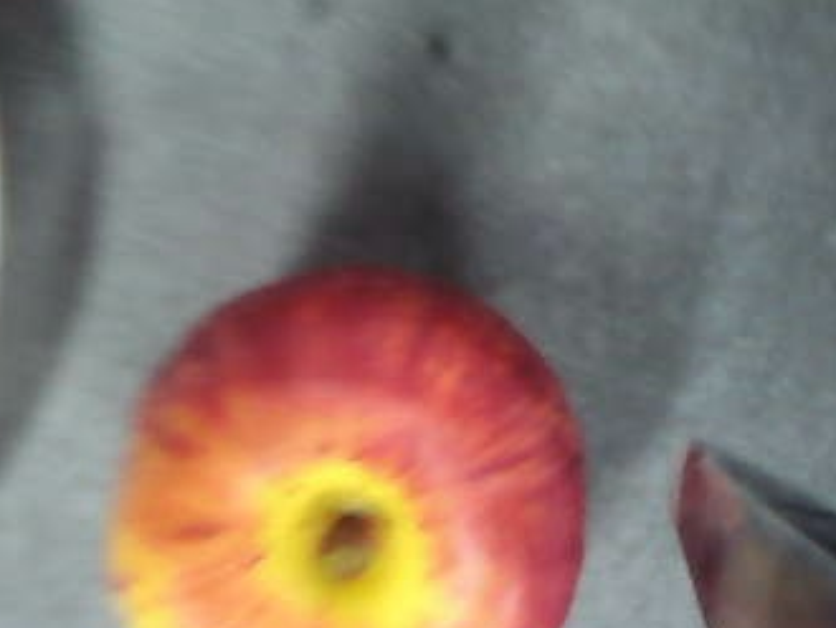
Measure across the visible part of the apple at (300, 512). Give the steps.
Physical span ≈ 6.4 cm
Endpoints: (115, 512), (583, 512)
Apparent span = 583 − 115 = 468 px
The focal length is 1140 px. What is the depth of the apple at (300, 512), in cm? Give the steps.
Depth = focal length × physical span / apparent span = 1140 × 6.4 / 468 = 15.6 cm
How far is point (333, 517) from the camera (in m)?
0.15
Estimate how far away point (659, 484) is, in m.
0.21
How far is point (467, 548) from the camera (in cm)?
14.9
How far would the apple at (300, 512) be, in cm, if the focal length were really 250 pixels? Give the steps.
Depth = focal length × physical span / apparent span = 250 × 6.4 / 468 = 3.4 cm
